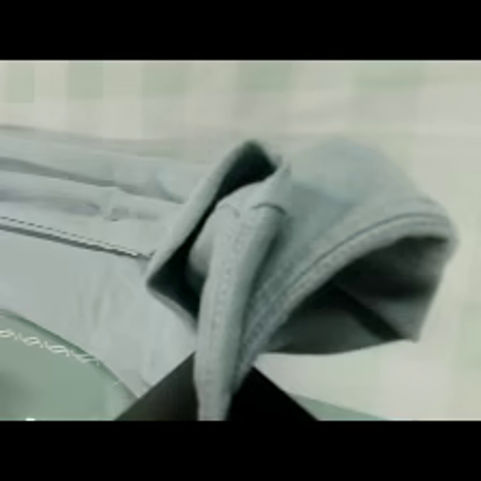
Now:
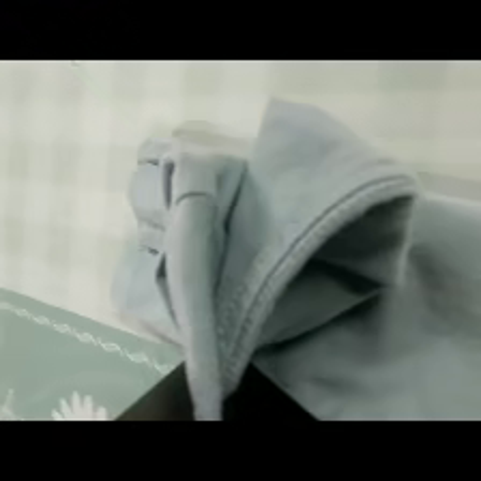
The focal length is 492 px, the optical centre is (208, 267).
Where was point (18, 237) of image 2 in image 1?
out of view
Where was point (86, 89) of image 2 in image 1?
out of view
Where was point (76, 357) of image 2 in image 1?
out of view
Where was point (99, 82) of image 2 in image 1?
out of view
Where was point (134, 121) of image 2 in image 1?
out of view
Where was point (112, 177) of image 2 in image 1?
out of view
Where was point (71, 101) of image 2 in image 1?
out of view
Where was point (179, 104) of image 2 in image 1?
out of view
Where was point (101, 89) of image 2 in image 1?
out of view
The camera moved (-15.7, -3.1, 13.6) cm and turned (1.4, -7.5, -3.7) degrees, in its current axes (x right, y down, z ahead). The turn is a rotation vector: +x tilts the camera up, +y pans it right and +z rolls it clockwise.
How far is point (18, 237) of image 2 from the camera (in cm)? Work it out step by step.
Match in image 1: out of view, so can't triangulate
Estimated depth ≈ 53.4 cm
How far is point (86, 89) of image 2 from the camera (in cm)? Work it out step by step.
Match in image 1: out of view, so can't triangulate
Estimated depth ≈ 45.5 cm
